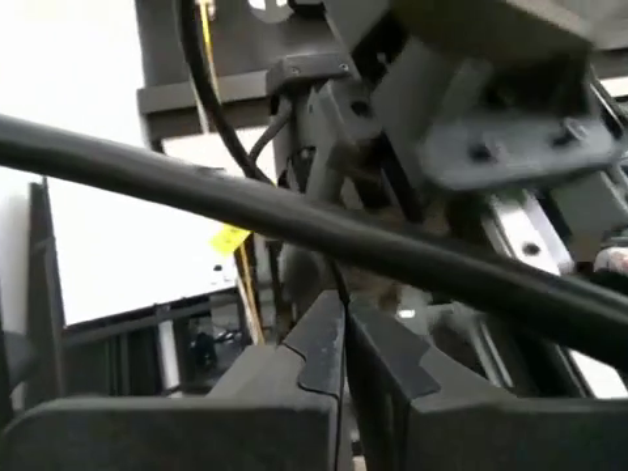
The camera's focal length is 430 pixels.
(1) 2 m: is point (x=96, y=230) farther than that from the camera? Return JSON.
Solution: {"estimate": true}
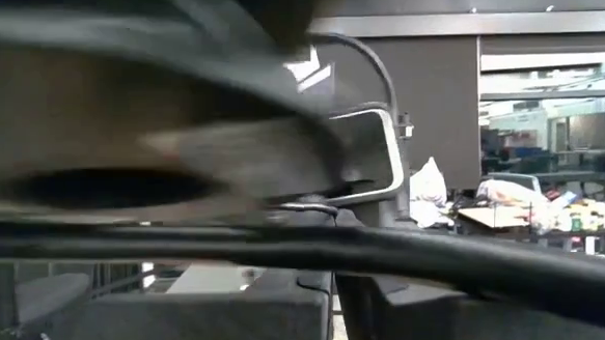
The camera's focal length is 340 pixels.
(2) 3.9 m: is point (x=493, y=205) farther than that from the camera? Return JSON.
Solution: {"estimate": false}
